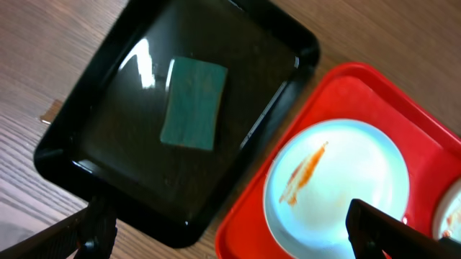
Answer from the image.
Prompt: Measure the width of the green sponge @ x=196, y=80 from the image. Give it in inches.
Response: about 2.0 inches

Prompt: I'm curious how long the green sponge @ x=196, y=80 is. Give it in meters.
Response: about 0.089 meters

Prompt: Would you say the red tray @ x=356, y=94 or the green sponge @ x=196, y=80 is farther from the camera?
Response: the red tray

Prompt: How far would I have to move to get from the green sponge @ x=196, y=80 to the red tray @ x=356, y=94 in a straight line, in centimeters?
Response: about 19.5 centimeters

